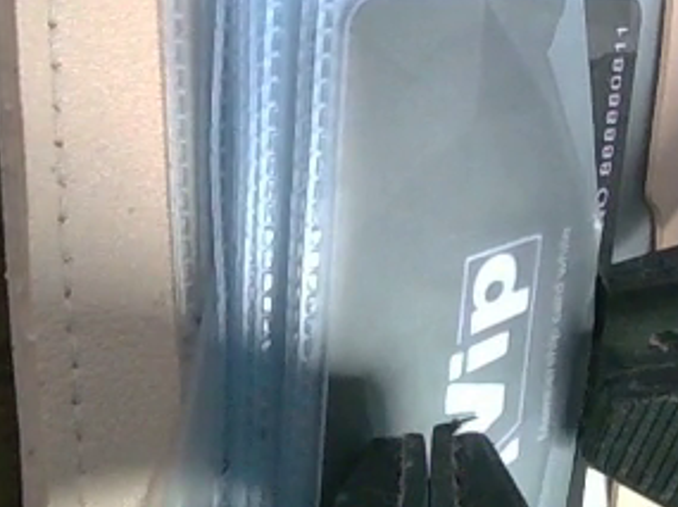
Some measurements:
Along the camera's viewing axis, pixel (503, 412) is 11.0 centimetres out.
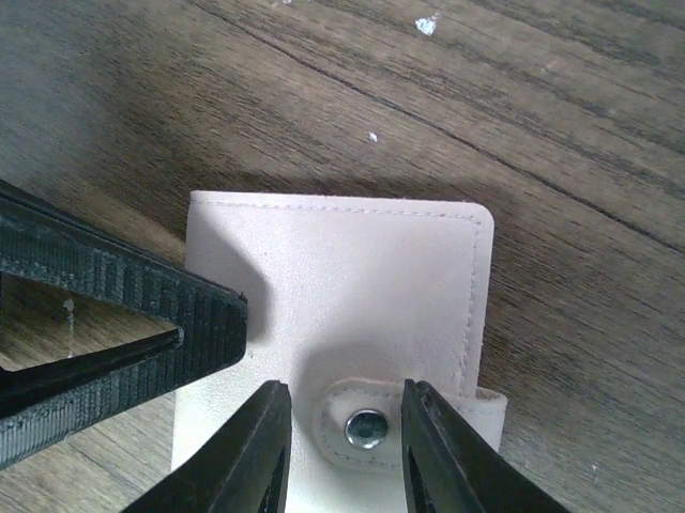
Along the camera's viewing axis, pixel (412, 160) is 10.7 centimetres out.
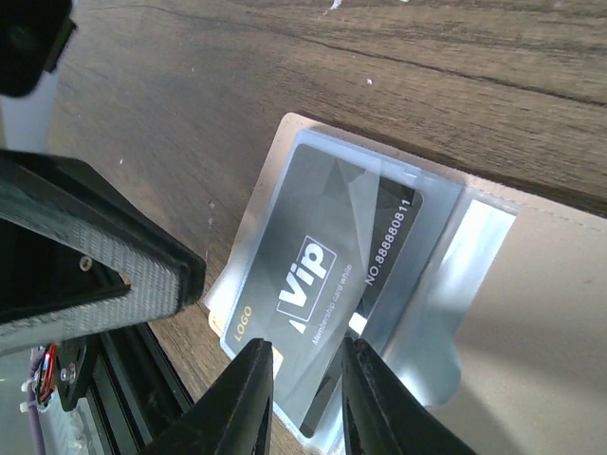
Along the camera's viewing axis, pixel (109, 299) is 11.1 centimetres out.
